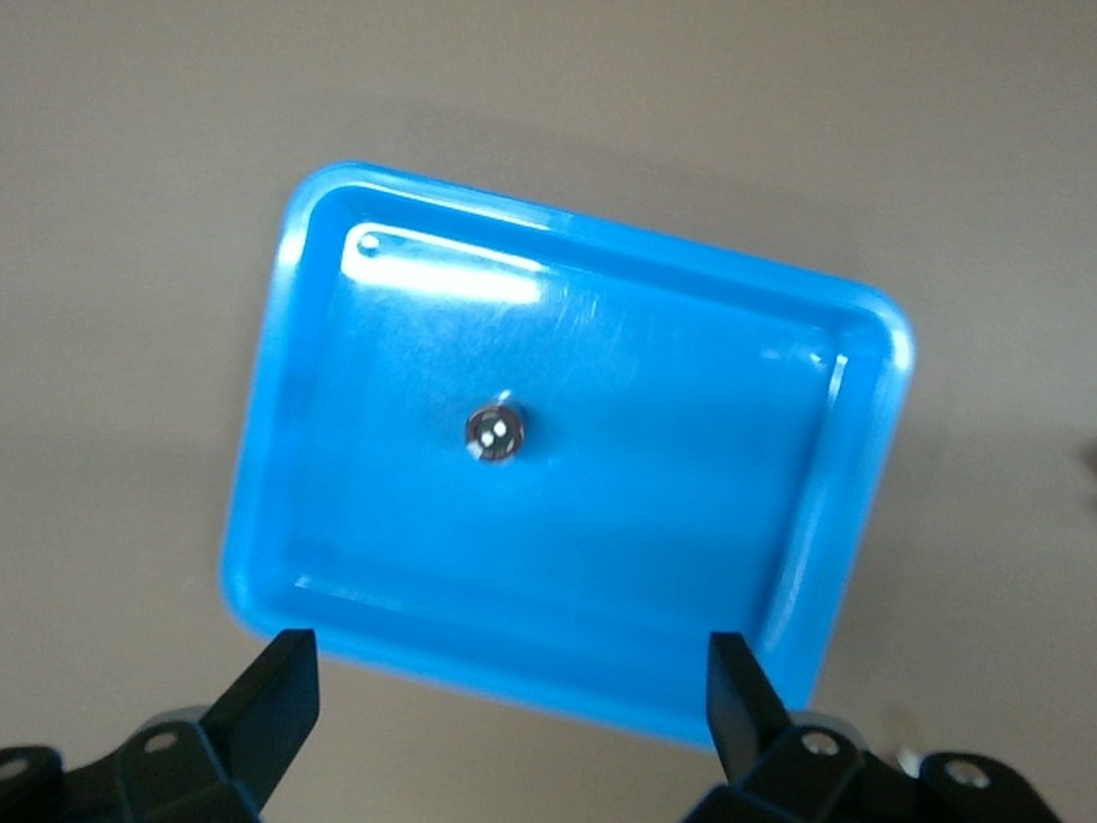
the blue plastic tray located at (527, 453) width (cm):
33.1
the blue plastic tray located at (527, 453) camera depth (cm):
38.0
